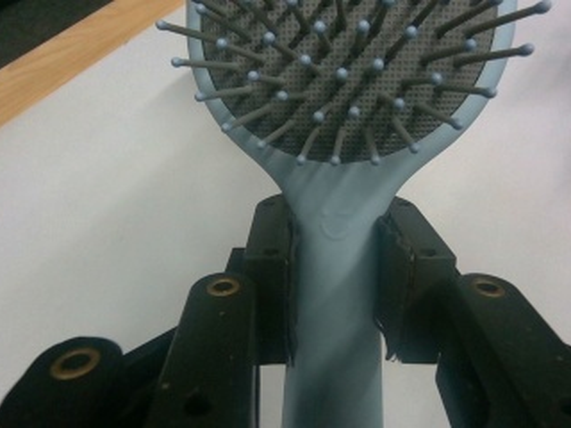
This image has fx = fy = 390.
Operator: Please compare the spot at pixel 36,284 and the spot at pixel 15,184 and say which is nearer to the camera. Format: JSON
Robot: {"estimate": "spot at pixel 36,284"}
Operator: Does the handle located at 338,295 lie beyond 10 cm of the camera? Format: JSON
Robot: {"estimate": false}
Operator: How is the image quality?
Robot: Somewhat dim and grainy
Operator: Who's farther from the camera here, the spot at pixel 188,223 or the spot at pixel 259,263? Format: JSON
Robot: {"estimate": "spot at pixel 188,223"}
Operator: Give me the depth of the spot at pixel 75,191. Use centimetres. Format: JSON
Robot: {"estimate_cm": 28.6}
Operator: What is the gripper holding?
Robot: A light blue hairbrush
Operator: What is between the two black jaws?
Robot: The hairbrush's handle is between the two black jaws.
